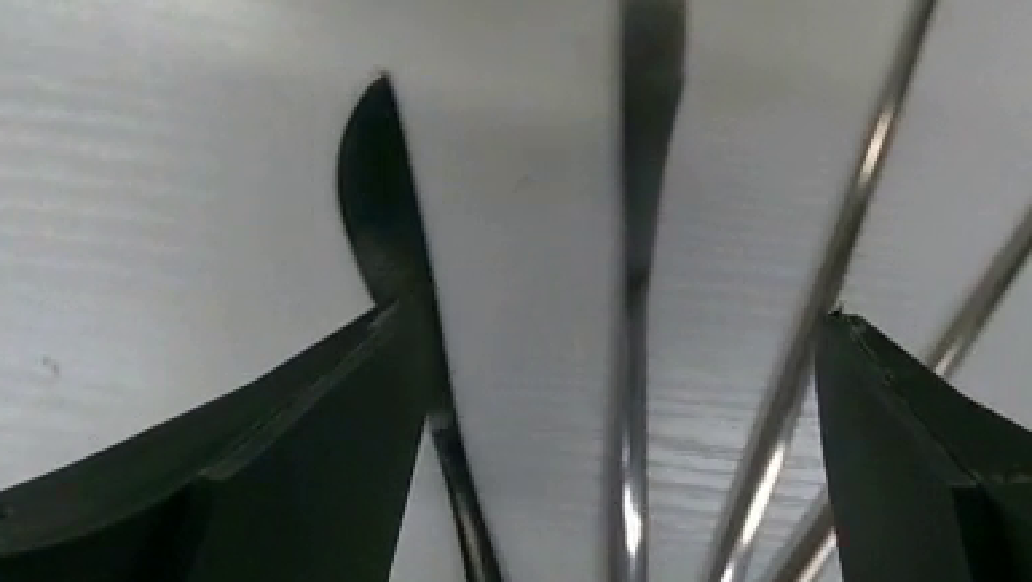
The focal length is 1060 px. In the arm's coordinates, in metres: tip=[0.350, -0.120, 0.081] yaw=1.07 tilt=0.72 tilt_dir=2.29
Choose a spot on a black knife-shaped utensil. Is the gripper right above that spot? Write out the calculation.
Black knife-shaped utensil: pixel (373, 175)
Spot straight below the gripper: (530, 224)
Gap right in the picture ≈ -0.030 m
Gap up in the picture ≈ 0.012 m
Picture right, in the arm's axes = (cos(yaw), sin(yaw)) = (cos(1.07), sin(1.07)) = (0.480, 0.877)
Picture up, in the arm's axes = (-sin(yaw), cos(yaw)) = (-0.877, 0.480)
Move = gap right × picture right + gap up × picture up = -0.030 × (0.480, 0.877) + 0.012 × (-0.877, 0.480) = (-0.025, -0.021) m
New position = tip + move = (0.350, -0.120) + (-0.025, -0.021) = (0.325, -0.141) m
Length of the move = √((-0.025)² + (-0.021)²) = 0.033 m
Lined up (within 0.02 m)? 0.033 ≥ 0.02, so no
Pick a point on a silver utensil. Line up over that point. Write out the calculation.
Silver utensil: pixel (767, 446)
Spot straight below the gripper: (530, 224)
Gap right in the picture ≈ 0.053 m
Gap up in the picture ≈ -0.055 m
Picture right, in the arm's axes = (cos(yaw), sin(yaw)) = (cos(1.07), sin(1.07)) = (0.480, 0.877)
Picture up, in the arm's axes = (-sin(yaw), cos(yaw)) = (-0.877, 0.480)
Move = gap right × picture right + gap up × picture up = 0.053 × (0.480, 0.877) + (-0.055) × (-0.877, 0.480) = (0.074, 0.020) m
New position = tip + move = (0.350, -0.120) + (0.074, 0.020) = (0.424, -0.100) m
Length of the move = √(0.074² + 0.020²) = 0.077 m
Lined up before moving (within 0.02 m)? 0.077 ≥ 0.02, so no
